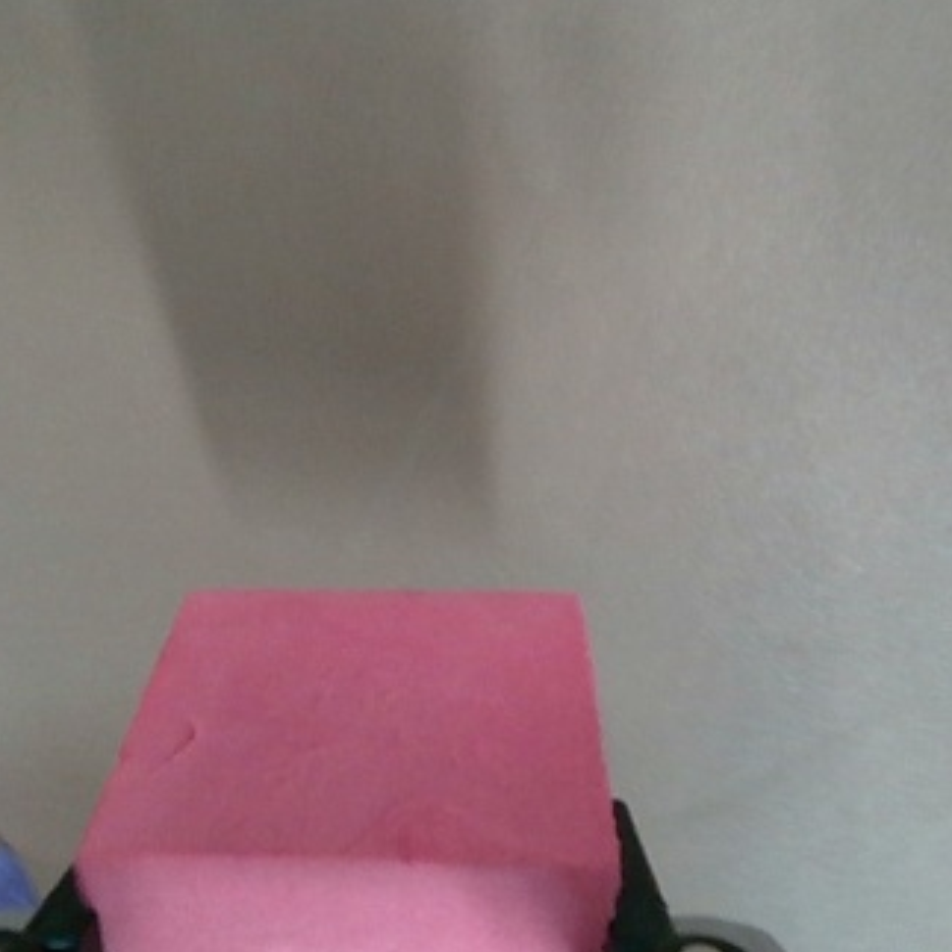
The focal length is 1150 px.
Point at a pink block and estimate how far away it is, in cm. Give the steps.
Position in the image: (352, 847)
Endpoints: (81, 875), (617, 875)
Apparent size = 617 − 81 = 536 px
Actual size ≈ 5.8 cm
Depth = focal length × actual size ÷ apparent size = 1150 × 5.8 ÷ 536 = 12.4 cm
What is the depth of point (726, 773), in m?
0.275
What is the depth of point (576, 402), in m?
0.247
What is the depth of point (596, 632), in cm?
26.6
